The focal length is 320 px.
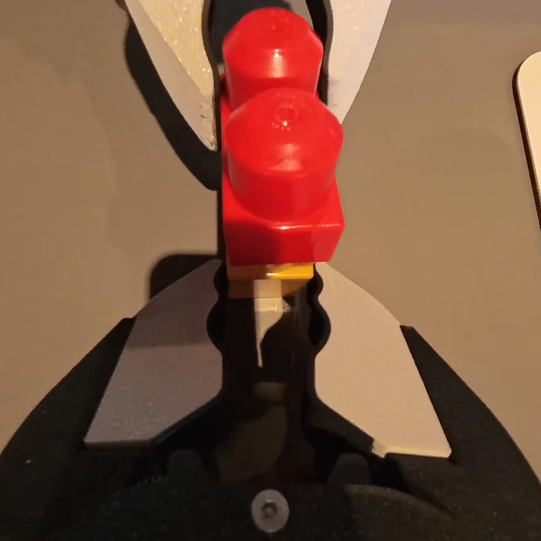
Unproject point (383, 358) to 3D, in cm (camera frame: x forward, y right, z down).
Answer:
(8.3, 2.9, 2.3)

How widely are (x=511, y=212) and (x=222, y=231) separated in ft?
0.514

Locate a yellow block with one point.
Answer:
(292, 271)

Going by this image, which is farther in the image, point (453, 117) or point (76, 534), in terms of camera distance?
point (453, 117)

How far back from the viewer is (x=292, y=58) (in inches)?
3.31

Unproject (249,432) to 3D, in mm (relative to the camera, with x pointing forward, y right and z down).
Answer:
(134, -9, 69)

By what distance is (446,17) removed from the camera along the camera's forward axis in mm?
210

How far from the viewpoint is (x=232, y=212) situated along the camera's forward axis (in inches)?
3.13

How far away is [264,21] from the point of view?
86 millimetres

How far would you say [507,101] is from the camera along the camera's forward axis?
0.198m

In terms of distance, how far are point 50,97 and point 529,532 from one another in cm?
23.0

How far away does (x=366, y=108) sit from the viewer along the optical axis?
18.5 cm

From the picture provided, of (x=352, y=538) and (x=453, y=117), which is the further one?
(x=453, y=117)

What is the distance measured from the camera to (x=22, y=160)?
15.5 centimetres

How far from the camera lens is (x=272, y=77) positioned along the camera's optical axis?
0.277 feet

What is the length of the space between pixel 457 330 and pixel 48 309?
0.619 ft

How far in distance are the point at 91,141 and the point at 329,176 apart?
0.139m
